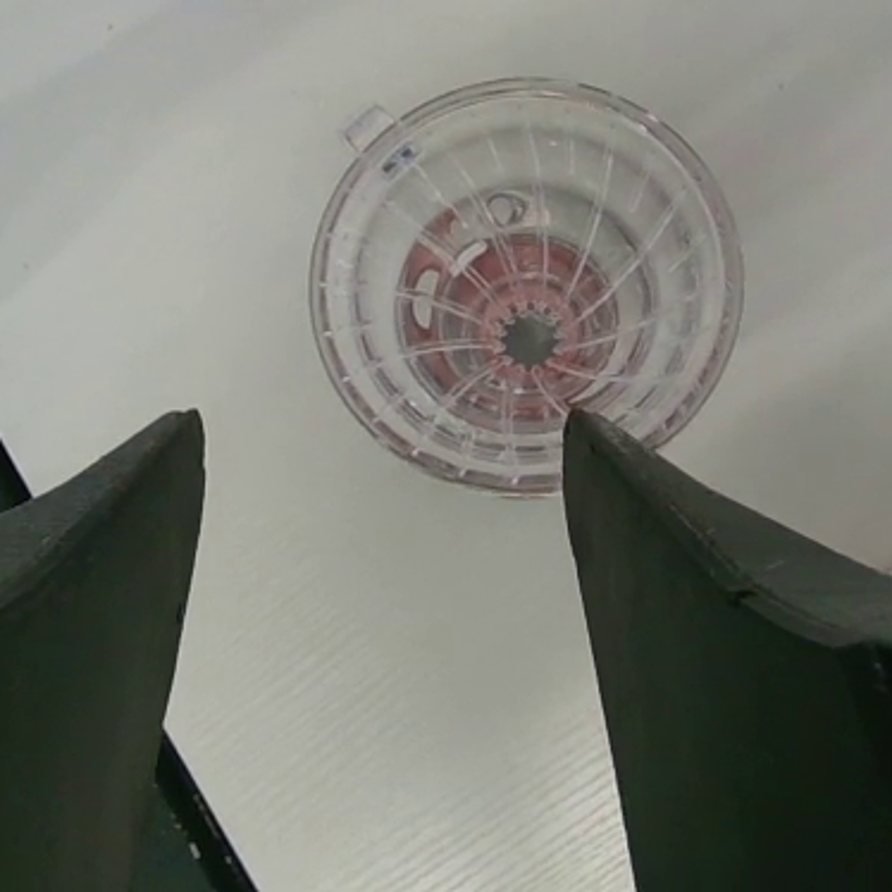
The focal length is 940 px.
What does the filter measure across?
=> Somewhere near 10.5 cm.
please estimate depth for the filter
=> 28.5 cm or so.
